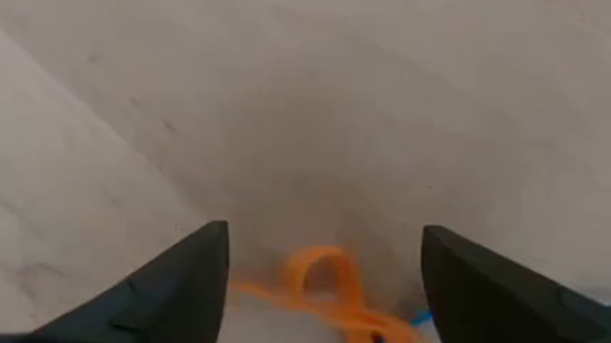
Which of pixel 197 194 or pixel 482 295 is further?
pixel 197 194

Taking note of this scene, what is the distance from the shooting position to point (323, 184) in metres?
0.115

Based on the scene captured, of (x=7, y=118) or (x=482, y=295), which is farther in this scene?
(x=7, y=118)

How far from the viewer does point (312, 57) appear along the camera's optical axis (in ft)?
0.367

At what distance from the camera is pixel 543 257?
120 mm

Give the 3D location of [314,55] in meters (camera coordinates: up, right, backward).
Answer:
(0.028, 0.002, -0.112)

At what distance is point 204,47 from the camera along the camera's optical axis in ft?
0.361

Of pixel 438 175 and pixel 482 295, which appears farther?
pixel 438 175

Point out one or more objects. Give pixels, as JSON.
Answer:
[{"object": "orange band", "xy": [319, 291]}]

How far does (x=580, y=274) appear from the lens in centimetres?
12.0

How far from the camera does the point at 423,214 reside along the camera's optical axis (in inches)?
4.60

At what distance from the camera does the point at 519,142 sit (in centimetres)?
11.7

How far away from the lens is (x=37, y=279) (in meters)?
0.113

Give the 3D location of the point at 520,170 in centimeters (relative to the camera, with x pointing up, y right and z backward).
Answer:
(0.0, 5.4, -11.7)

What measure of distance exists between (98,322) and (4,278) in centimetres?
7.2

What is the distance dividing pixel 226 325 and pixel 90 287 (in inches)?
1.40

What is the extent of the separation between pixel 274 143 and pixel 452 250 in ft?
0.156

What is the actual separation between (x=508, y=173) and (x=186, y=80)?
0.083 metres
